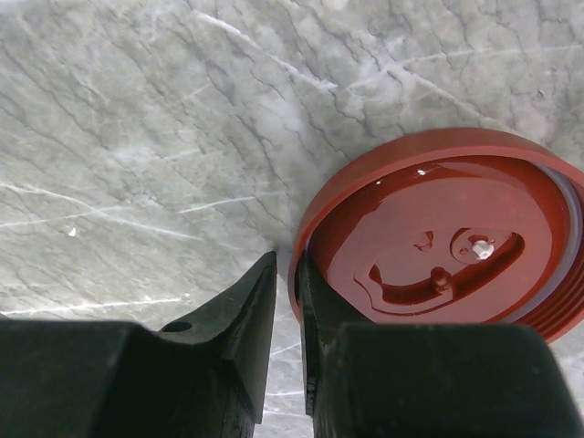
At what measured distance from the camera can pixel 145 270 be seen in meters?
0.159

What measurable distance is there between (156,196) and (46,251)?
0.202 feet

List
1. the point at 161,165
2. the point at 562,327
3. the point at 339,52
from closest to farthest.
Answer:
the point at 339,52, the point at 161,165, the point at 562,327

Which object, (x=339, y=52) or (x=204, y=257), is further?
(x=204, y=257)

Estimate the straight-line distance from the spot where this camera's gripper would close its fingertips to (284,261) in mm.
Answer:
7

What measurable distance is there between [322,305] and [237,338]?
2.7 cm

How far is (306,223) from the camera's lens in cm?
13.3

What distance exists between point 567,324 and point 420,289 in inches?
2.47

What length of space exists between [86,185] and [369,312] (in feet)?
0.416

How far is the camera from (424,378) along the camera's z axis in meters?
0.031

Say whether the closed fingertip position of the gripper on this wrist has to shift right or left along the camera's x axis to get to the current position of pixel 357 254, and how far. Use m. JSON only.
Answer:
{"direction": "right", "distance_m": 0.028}

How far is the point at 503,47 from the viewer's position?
106 mm

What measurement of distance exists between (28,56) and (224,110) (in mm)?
60

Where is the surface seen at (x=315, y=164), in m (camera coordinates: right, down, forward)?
(0.006, -0.019, 0.129)

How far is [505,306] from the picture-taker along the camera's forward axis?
15.9 cm

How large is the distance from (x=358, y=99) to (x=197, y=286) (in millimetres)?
108

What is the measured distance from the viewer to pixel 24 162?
0.129 meters

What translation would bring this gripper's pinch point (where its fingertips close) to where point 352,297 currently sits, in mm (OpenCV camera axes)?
(28, 16, 5)

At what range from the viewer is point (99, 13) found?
0.102 meters

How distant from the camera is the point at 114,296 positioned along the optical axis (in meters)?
0.169

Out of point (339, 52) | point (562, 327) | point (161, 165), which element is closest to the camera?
point (339, 52)

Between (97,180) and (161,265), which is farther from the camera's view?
(161,265)

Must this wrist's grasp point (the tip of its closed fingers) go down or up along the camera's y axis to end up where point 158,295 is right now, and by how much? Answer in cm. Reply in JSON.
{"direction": "down", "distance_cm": 1.8}

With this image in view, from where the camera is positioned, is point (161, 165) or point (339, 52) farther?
point (161, 165)

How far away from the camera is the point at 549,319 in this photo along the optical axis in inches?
6.13

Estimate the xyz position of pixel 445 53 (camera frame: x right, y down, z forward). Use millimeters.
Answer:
(44, -49, 107)

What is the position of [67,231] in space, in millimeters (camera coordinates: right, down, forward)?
(-96, 6, 147)
